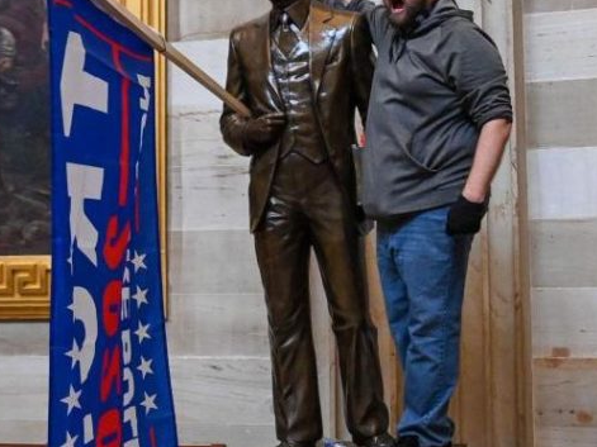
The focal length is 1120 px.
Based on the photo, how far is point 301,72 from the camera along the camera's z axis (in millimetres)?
4025

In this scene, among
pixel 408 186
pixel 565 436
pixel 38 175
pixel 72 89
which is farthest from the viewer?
pixel 38 175

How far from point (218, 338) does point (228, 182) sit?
793 millimetres

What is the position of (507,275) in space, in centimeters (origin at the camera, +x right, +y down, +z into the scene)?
(95, 24, 504)

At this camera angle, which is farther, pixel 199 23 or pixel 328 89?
pixel 199 23

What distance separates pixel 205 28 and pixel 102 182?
286 centimetres

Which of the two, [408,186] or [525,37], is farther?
[525,37]

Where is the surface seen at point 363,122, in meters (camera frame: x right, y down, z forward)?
(0.24, -0.37, 4.16)

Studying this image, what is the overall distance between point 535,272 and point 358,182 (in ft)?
4.93

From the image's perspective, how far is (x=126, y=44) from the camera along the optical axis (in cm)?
338

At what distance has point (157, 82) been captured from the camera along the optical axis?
5.81 meters

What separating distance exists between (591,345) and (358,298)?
63.2 inches

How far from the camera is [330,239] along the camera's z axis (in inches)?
157

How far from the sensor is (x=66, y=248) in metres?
2.82

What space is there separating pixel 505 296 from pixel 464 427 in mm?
628

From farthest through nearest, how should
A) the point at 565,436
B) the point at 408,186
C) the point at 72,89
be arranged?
the point at 565,436
the point at 408,186
the point at 72,89

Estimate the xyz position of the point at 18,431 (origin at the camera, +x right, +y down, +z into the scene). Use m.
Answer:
(-1.49, 1.11, 5.97)

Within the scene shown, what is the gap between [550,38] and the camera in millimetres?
5281

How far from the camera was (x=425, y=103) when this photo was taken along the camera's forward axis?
380cm

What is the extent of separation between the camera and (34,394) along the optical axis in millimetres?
5965

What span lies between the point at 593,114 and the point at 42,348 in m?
3.06

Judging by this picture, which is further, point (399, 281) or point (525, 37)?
point (525, 37)

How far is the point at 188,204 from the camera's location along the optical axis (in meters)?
5.77
